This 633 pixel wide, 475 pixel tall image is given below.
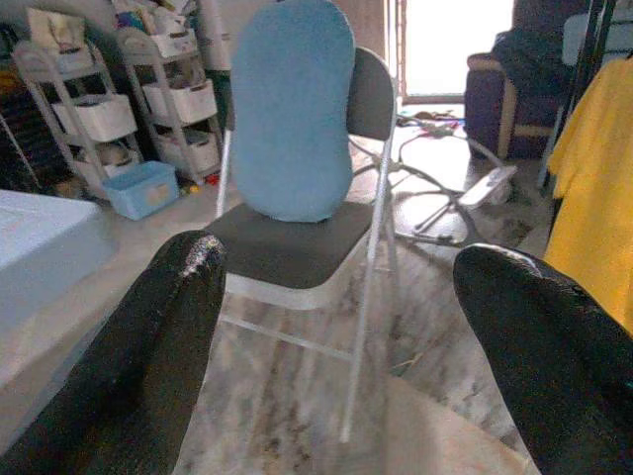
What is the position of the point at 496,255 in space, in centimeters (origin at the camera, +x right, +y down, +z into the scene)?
(3.8, 0.4, 8.6)

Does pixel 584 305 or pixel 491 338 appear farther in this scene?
pixel 491 338

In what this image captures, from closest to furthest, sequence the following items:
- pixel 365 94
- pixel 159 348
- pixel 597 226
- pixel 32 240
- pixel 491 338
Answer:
pixel 159 348
pixel 491 338
pixel 32 240
pixel 597 226
pixel 365 94

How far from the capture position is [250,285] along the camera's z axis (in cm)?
75.3

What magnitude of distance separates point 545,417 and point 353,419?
0.924 m

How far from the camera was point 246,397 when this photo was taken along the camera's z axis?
0.987m

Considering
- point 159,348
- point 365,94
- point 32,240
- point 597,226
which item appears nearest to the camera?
point 159,348

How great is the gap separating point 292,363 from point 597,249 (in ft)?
2.427

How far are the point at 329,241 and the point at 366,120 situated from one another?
260mm

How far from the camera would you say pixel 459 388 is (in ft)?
3.130

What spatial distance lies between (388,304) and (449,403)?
35.3 cm

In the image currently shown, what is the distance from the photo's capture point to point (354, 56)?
31.01 inches

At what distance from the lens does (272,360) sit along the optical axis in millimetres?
1072

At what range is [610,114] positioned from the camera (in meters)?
0.554

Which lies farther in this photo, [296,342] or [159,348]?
[296,342]

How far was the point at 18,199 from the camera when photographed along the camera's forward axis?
353 mm

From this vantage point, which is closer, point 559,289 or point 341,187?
point 559,289

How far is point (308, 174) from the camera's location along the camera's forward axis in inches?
33.62

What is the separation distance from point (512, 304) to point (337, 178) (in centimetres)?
78.2

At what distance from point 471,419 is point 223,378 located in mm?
605

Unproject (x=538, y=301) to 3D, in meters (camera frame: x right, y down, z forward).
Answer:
(0.040, 0.012, 0.075)

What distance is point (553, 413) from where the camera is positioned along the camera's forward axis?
69 mm

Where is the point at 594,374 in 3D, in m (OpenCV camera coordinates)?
(0.041, 0.021, 0.061)
